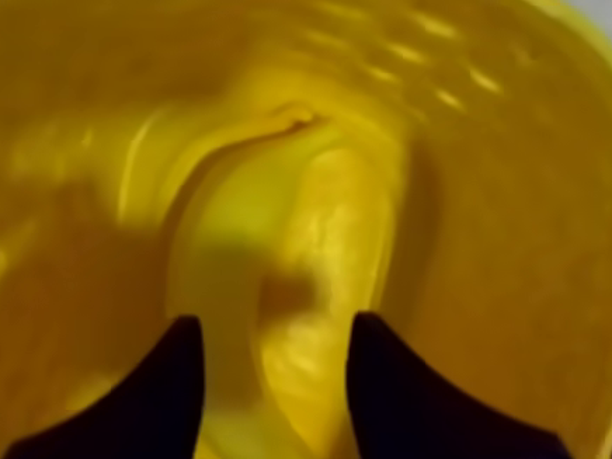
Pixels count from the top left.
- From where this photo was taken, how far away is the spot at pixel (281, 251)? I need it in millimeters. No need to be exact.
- 212 millimeters
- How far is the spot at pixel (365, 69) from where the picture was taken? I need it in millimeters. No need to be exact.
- 188 millimeters
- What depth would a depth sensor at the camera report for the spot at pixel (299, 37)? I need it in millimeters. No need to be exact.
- 180 millimeters
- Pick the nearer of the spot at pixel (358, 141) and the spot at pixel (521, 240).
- the spot at pixel (521, 240)
